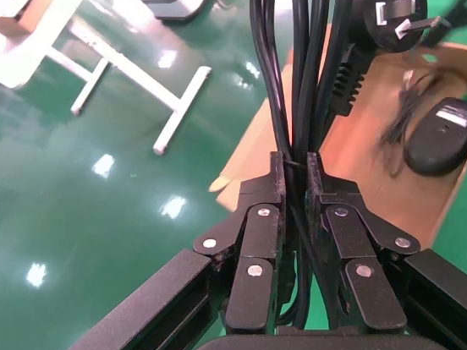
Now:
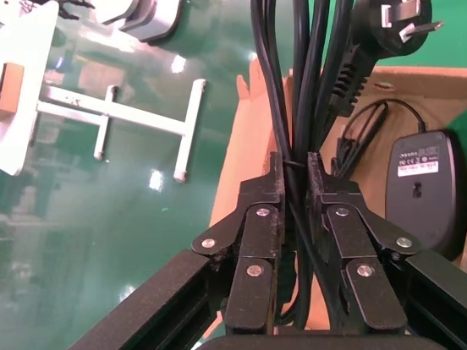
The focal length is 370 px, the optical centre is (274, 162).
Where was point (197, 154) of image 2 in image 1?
[182, 132]
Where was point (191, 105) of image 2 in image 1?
[191, 86]
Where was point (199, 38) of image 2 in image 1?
[213, 32]
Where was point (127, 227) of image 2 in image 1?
[86, 184]
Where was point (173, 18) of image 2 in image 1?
[196, 6]
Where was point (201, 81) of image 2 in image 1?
[207, 69]
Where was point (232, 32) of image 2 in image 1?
[248, 36]
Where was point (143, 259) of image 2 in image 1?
[94, 217]
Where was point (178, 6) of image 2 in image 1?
out of view
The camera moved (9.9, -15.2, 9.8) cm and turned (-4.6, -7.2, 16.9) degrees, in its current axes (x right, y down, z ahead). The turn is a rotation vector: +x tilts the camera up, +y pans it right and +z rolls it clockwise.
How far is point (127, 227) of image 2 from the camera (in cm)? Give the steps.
In image 1: (86, 184)
Lens distortion: small
Corrected for the turn = (86, 184) rotated by (4.6, 7.2, -16.9) degrees = (151, 198)
Parallax in y = 198 − 227 = -29 px
Pixels from centre = 198 − 162 = 36 px
Depth = (focal length × move down − pixels from centre × move ahead) / parallax = (370 × (-15.2) − 36 × 9.8) / (-29) = (-5624 − 352.8) / (-29) = -5976.8 / (-29) = 206.1 cm
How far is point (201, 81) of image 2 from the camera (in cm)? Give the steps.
In image 1: (207, 69)
Lens distortion: small
Corrected for the turn = (207, 69) rotated by (4.6, 7.2, -16.9) degrees = (224, 56)
Parallax in y = 56 − 81 = -25 px
Pixels from centre = 56 − 162 = -106 px
Depth = (focal length × move down − pixels from centre × move ahead) / parallax = (370 × (-15.2) − (-106) × 9.8) / (-25) = (-5624 − (-1038.8)) / (-25) = -4585.2 / (-25) = 183.4 cm
